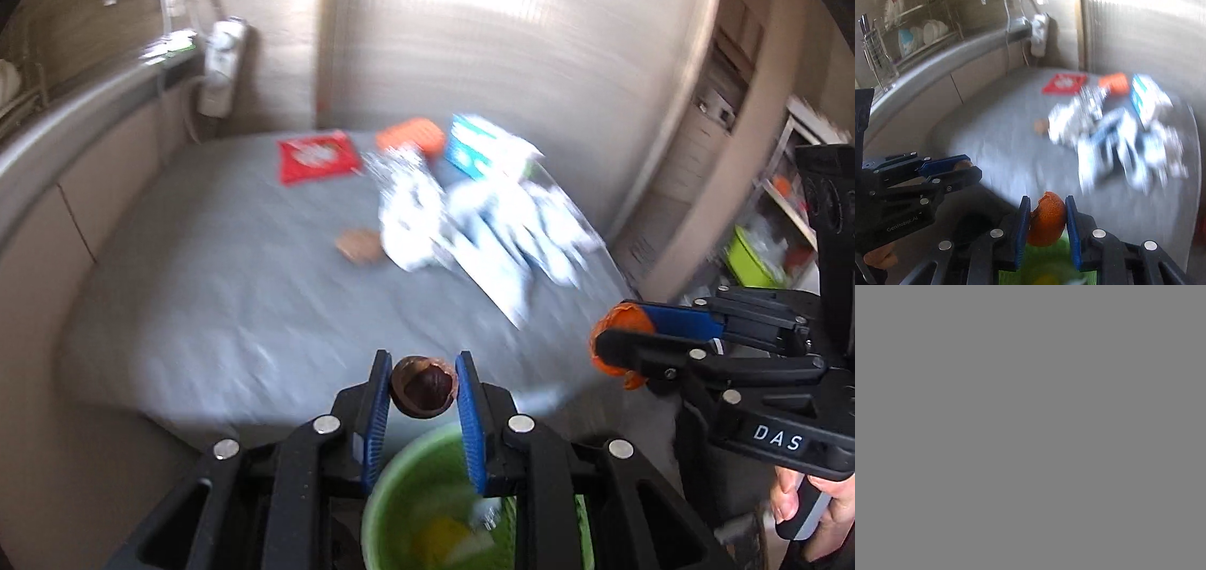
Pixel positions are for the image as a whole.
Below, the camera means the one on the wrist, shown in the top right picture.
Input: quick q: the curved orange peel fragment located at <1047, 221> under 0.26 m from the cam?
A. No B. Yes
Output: B
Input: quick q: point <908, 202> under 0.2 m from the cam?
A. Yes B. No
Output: A
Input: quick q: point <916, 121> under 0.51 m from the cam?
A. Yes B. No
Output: A
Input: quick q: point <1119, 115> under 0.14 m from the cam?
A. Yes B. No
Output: B
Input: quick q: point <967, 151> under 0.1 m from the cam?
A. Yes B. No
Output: B
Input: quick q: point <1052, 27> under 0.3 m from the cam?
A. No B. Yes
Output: A
